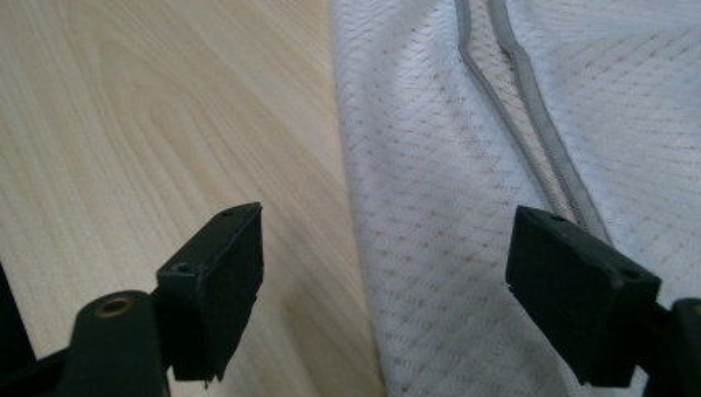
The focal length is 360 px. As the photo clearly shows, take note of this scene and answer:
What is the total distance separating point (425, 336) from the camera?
10.5 cm

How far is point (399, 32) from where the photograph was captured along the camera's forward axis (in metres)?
0.162

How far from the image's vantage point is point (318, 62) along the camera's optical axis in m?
0.159

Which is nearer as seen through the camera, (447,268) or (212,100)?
(447,268)

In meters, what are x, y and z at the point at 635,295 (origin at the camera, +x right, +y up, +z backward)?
(0.049, -0.017, -0.061)

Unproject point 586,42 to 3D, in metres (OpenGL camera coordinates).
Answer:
(0.103, 0.068, -0.155)

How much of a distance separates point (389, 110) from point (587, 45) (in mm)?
93

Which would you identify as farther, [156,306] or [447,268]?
[447,268]

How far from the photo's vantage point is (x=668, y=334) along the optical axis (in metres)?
0.058

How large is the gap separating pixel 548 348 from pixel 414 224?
0.053m

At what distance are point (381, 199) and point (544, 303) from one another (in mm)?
61

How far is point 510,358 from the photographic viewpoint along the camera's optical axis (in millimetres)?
102

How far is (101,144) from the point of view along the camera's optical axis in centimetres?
14.3

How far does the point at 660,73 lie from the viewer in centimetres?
14.6

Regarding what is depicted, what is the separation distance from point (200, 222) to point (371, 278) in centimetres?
6.2

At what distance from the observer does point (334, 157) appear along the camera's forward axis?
0.135m
